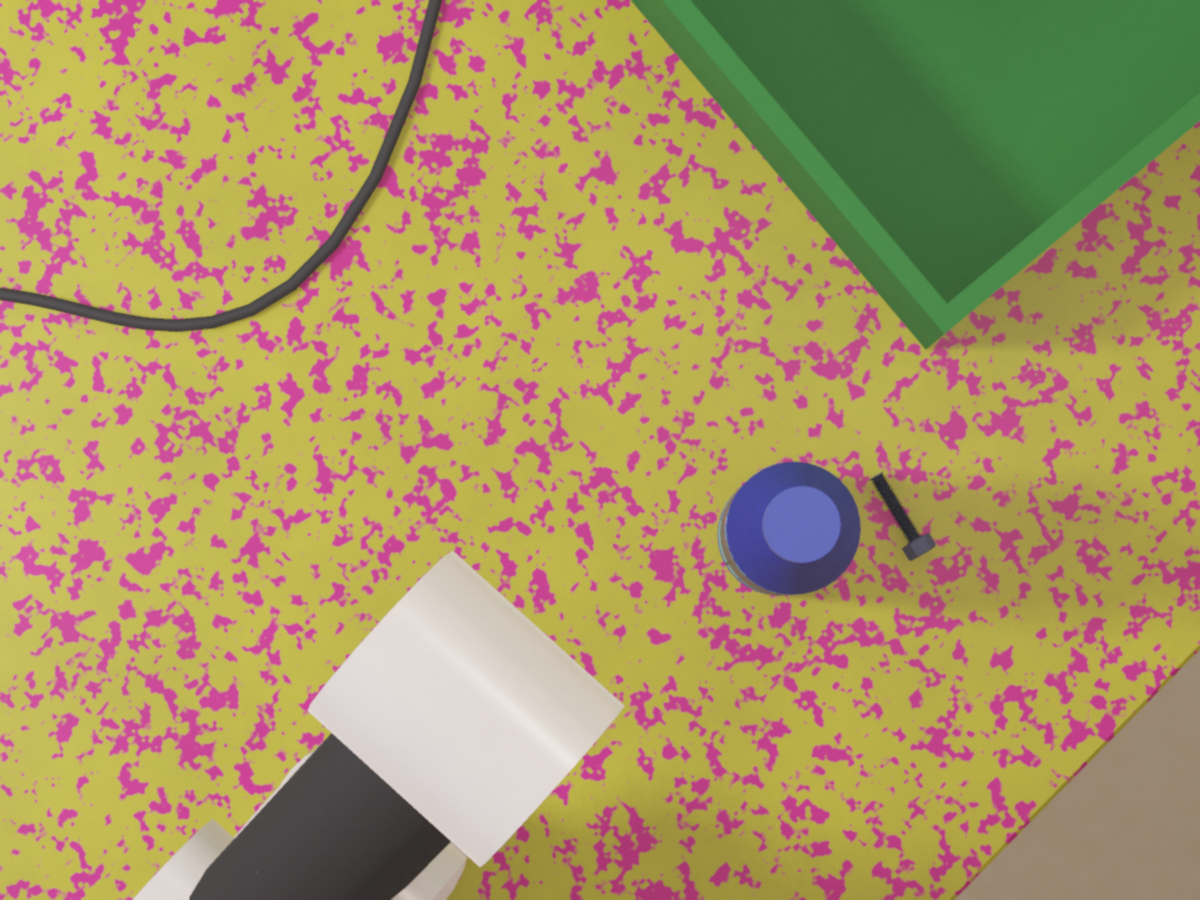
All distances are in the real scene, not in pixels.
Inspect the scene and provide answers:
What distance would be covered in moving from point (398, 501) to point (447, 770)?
0.435m

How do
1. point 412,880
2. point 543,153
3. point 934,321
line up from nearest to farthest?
point 412,880 < point 934,321 < point 543,153

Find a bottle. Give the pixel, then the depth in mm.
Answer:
(789,530), 1137 mm

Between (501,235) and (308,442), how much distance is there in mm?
128

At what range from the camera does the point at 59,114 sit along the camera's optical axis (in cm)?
131.6

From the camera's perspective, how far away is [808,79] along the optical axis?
4.305ft

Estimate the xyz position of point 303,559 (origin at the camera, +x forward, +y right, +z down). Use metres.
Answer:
(1.305, -0.134, 0.049)

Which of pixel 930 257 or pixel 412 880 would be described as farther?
pixel 930 257

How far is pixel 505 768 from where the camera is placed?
0.876 metres

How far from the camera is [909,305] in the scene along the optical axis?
1.258 meters

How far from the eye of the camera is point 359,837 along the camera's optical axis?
0.931 metres

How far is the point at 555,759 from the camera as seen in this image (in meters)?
0.876

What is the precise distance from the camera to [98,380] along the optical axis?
51.55 inches

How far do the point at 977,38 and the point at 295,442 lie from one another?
35.9cm

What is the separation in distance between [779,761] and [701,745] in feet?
0.117

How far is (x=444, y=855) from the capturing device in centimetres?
113.2

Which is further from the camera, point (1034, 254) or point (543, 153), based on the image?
point (543, 153)

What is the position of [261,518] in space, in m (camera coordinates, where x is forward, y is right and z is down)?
(1.306, -0.153, 0.031)
